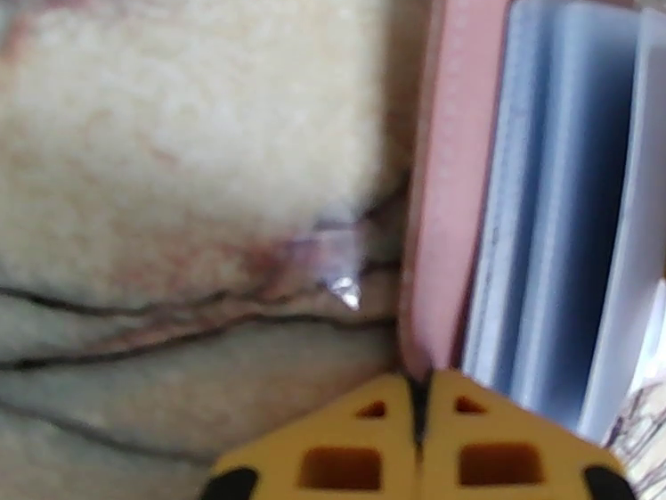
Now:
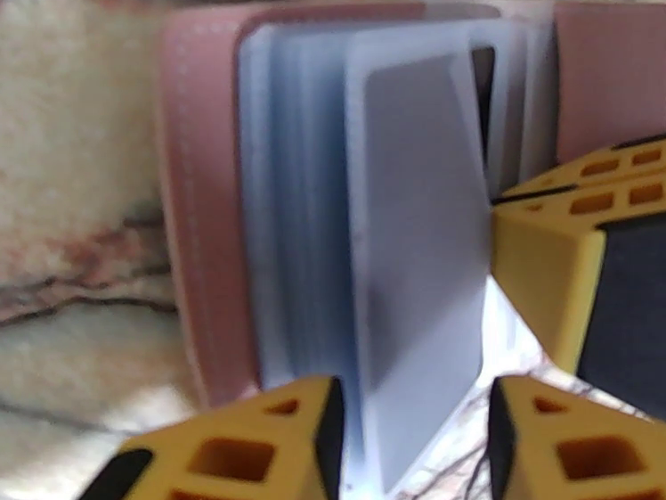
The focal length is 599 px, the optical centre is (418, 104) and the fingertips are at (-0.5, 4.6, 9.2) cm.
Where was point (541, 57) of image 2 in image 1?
out of view
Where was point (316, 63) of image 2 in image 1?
[580, 35]
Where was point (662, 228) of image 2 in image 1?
out of view
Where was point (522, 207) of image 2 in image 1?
out of view
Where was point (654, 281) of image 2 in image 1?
out of view
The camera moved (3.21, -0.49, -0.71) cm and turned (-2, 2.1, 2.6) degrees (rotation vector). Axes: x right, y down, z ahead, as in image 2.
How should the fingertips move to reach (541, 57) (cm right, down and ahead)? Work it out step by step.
In image 1: out of view, so can't triangulate
Estimated depth ≈ 14.3 cm
Right of the camera = (x - centre x) · depth / focal length = (541 - 418) · 14.3 / 599 = 2.9 cm
Down from the camera = (y - centre y) · depth / focal length = (57 - 104) · 14.3 / 599 = -1.1 cm
From the fingertips = (right, down, depth) - fingertips = (2.9, -1.1, 14.3) - (-0.5, 4.6, 9.2) = (3.4, -5.7, 5.1) cm
Between the fingers? no
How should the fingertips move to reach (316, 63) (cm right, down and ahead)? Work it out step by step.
In image 1: (580, 35)
Lens distortion: small
Without the rotation = (580, 35) rotated by (2, -2.1, -2.6) degrees = (554, 8)
Shift in x = 554 - 316 = 238 px
Pixels from centre = 554 - 418 = 136 px
Depth = (focal length · move right - pixels from centre · move ahead) / shift = (599 · 3.21 - 136 · (-0.71)) / 238 = (1922.79 - (-96.56)) / 238 = 2019.35 / 238 = 8.5 cm
Right of the camera = (x - centre x) · depth / focal length = (316 - 418) · 8.5 / 599 = -1.4 cm
Down from the camera = (y - centre y) · depth / focal length = (63 - 104) · 8.5 / 599 = -0.6 cm
From the fingertips = (right, down, depth) - fingertips = (-1.4, -0.6, 8.5) - (-0.5, 4.6, 9.2) = (-0.9, -5.2, -0.7) cm
Between the fingers? no
